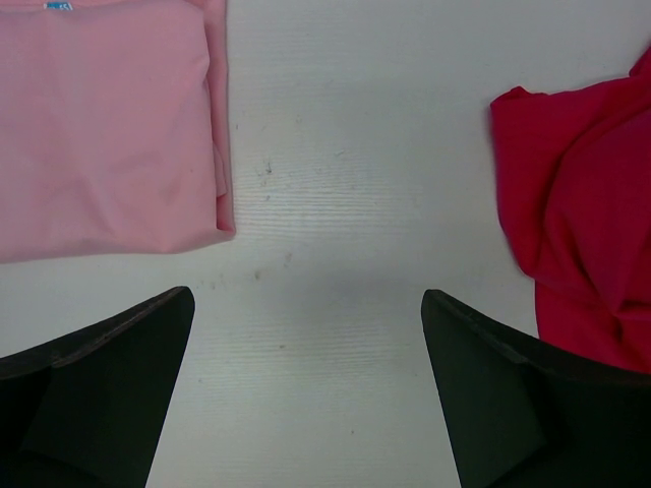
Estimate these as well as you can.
To be level with the crimson cloth near <573, 149>, the gripper must still advance 15 cm.
The crimson cloth near <573, 149> is positioned to the gripper's right.
In this image, the pale pink t-shirt near <116, 167> sits on the gripper's left.
